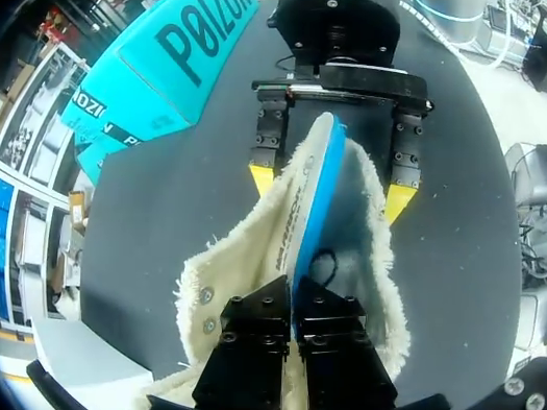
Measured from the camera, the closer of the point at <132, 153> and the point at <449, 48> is the point at <449, 48>.
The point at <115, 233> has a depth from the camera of 28 centimeters.
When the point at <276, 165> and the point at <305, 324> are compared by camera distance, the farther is the point at <276, 165>.
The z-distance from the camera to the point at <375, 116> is 18 centimeters.
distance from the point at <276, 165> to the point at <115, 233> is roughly 30 centimeters
